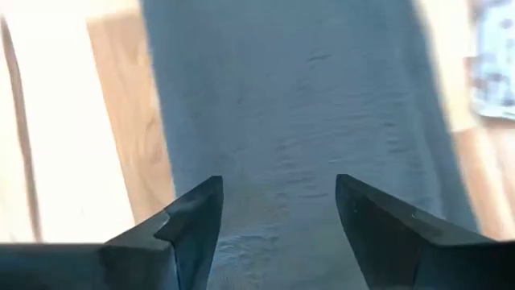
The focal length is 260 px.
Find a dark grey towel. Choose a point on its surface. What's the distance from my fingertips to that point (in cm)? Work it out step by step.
Where the fingertips would meet: at (282, 190), depth ≈ 10.9 cm
Dark grey towel: at (298, 92), depth ≈ 17.6 cm
Forward = object depth - fingertip depth = 17.6 - 10.9 = 6.7 cm
Right of the fingertips ≈ 1.7 cm
Down from the fingertips ≈ -5.5 cm
Total distance = sqrt(forward^2 + right^2 + down^2) = sqrt(6.7^2 + 1.7^2 + (-5.5)^2) = 8.8 cm
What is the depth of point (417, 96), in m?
0.189
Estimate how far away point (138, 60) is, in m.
0.164
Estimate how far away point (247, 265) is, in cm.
16.8
